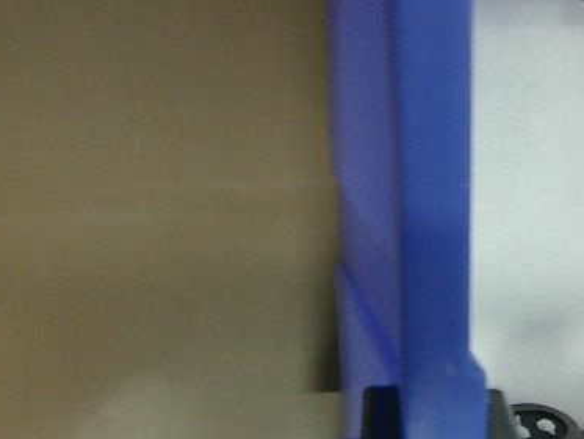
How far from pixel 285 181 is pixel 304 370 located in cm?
7.1

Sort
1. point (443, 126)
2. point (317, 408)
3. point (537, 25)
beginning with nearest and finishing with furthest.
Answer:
1. point (443, 126)
2. point (537, 25)
3. point (317, 408)

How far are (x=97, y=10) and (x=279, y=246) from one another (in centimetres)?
9.5

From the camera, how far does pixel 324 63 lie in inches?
9.28

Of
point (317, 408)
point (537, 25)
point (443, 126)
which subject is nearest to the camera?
point (443, 126)

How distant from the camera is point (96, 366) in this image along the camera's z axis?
26.3cm

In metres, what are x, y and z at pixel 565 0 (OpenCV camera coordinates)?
(0.084, -0.067, 0.213)

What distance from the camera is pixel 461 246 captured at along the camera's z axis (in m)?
0.111

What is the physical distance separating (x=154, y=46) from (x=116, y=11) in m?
0.015

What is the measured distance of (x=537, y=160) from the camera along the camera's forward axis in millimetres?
231

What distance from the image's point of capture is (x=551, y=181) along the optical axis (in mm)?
233

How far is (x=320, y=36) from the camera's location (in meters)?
0.234

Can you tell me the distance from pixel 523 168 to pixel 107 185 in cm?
13.7

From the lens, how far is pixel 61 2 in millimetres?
229

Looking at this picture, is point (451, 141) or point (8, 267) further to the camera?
point (8, 267)

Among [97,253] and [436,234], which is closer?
[436,234]

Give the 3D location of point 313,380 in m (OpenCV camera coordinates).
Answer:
(0.008, 0.059, 0.267)

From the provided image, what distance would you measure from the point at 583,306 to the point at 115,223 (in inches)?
6.46

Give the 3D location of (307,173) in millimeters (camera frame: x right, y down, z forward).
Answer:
(5, -16, 245)

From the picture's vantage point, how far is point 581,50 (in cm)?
21.9

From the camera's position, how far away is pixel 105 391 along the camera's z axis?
26.6 centimetres

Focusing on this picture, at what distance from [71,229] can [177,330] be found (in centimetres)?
5.0

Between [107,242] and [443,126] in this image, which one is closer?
[443,126]
